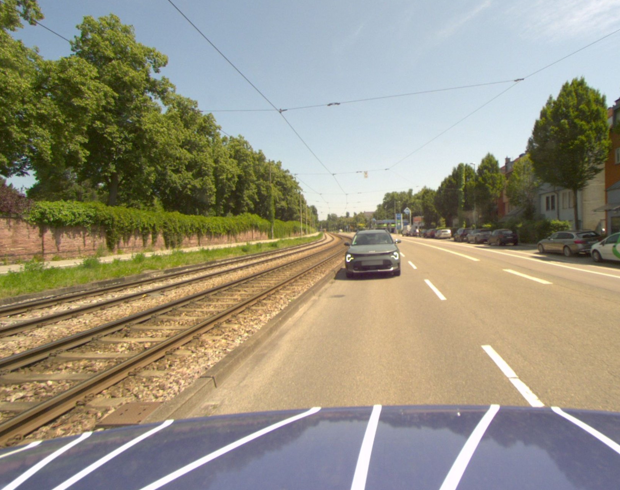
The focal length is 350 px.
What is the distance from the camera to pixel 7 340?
6.58 metres

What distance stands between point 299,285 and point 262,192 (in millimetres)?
52904

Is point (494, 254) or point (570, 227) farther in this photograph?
point (570, 227)

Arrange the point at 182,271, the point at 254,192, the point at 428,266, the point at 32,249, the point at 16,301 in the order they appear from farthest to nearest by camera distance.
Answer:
1. the point at 254,192
2. the point at 32,249
3. the point at 182,271
4. the point at 428,266
5. the point at 16,301

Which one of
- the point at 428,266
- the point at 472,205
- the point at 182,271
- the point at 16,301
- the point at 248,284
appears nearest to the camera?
the point at 16,301

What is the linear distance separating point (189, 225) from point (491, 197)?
34892 mm

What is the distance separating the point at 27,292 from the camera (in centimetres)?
993

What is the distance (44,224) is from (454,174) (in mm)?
50817

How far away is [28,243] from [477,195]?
4143 cm

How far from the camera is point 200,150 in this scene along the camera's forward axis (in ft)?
130

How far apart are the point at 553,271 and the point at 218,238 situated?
104 ft

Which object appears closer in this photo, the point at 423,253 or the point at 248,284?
the point at 248,284

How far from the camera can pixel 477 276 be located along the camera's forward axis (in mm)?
10791

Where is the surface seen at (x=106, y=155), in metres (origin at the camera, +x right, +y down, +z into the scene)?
(-14.30, -6.64, 28.65)

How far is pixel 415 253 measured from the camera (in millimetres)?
21562

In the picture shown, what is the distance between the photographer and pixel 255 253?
23663 mm

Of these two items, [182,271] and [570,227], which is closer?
[182,271]

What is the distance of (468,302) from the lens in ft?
23.7

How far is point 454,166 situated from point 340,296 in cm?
5167

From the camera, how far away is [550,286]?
820cm

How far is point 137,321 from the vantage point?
6.95m

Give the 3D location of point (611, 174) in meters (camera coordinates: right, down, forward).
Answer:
(23.84, -5.52, 23.20)

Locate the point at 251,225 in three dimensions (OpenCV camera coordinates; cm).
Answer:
(-678, -255, 4647)
